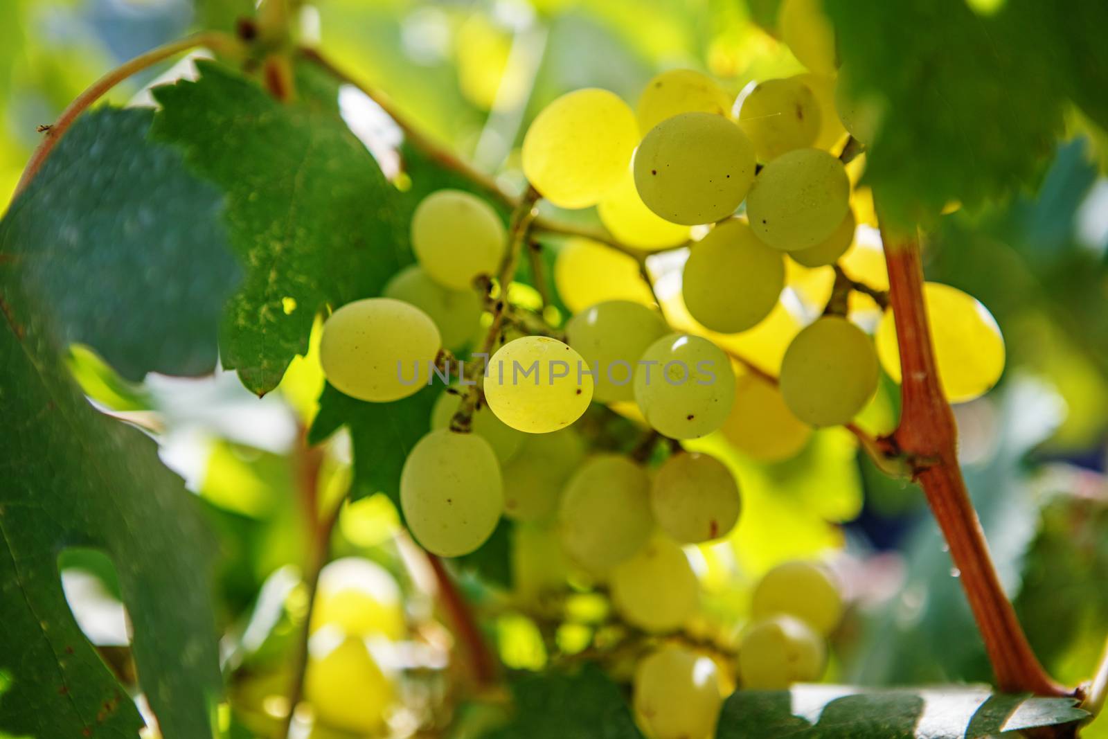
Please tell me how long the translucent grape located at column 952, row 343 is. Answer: approximately 1.9 cm
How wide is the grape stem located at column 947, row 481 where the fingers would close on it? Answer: approximately 0.6 cm
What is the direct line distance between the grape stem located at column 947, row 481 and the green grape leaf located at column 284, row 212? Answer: approximately 10.3 cm
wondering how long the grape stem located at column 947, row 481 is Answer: approximately 6.6 cm
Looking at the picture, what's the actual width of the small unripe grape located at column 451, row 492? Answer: approximately 1.4 cm
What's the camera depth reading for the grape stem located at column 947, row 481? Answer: approximately 18.5 cm
